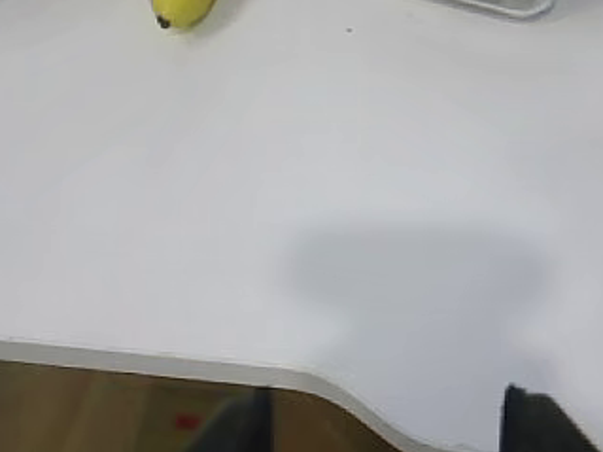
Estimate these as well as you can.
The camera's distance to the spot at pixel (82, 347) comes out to 35.3 centimeters.
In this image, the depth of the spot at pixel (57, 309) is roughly 36.4 centimeters.
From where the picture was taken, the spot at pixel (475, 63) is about 42.0 centimeters away.
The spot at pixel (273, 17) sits 44.9 centimeters from the camera.
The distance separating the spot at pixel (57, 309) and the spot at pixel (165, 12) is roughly 14.6 centimeters.
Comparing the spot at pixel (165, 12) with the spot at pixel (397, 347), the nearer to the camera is the spot at pixel (397, 347).
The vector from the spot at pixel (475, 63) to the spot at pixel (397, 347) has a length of 15.0 centimeters.
